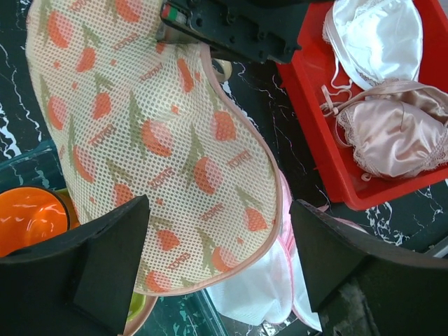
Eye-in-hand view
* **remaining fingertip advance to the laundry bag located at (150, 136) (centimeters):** 6.0
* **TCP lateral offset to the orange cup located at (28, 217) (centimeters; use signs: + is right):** -23.7
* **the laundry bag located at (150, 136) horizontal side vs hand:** left
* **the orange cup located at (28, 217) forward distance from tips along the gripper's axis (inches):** 3.3
